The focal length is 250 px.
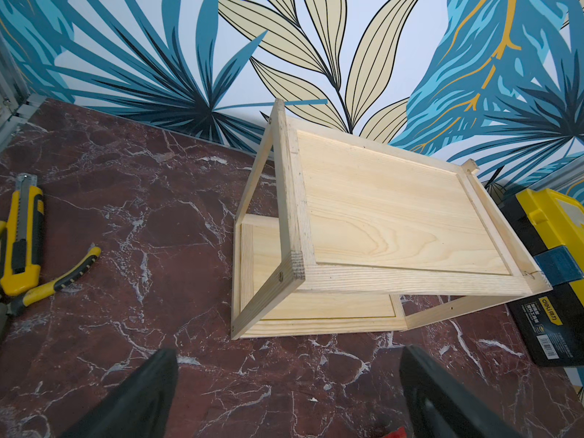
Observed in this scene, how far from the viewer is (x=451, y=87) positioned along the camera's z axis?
468 millimetres

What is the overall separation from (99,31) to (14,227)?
28.4 centimetres

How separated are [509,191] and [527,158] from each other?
128 mm

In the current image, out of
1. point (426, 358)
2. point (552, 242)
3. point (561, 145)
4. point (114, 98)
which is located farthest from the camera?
point (561, 145)

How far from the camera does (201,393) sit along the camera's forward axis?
297 millimetres

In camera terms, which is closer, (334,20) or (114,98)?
(334,20)

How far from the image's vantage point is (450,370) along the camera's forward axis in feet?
1.48

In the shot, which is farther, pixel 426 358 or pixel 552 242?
pixel 552 242

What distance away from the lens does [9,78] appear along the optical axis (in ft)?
1.26

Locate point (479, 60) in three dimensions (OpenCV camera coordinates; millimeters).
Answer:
(326, -259, 431)

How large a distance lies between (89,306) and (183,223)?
5.98 inches

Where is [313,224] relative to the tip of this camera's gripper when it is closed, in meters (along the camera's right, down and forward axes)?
(0.020, -0.046, 0.118)

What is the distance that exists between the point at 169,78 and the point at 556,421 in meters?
0.94

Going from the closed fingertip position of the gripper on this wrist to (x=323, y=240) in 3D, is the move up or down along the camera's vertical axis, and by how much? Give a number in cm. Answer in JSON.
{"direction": "up", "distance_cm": 3.3}

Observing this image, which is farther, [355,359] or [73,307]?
[355,359]

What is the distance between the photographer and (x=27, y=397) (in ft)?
0.79

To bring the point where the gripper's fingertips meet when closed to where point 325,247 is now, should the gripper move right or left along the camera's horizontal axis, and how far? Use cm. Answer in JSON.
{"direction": "right", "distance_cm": 2.9}

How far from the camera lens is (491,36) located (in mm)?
404

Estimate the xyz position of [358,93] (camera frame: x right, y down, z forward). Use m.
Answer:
(0.125, -0.221, 0.464)

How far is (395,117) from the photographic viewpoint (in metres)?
0.51

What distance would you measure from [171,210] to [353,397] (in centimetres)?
38.7

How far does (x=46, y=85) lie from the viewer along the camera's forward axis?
41.6 cm

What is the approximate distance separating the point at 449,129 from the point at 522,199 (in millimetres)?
256

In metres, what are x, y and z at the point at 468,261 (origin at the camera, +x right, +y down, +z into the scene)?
(0.192, 0.044, 0.271)

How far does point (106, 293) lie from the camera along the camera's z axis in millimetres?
308

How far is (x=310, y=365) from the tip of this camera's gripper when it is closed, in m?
0.31

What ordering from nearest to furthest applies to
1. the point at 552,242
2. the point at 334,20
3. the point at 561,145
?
the point at 334,20 → the point at 552,242 → the point at 561,145
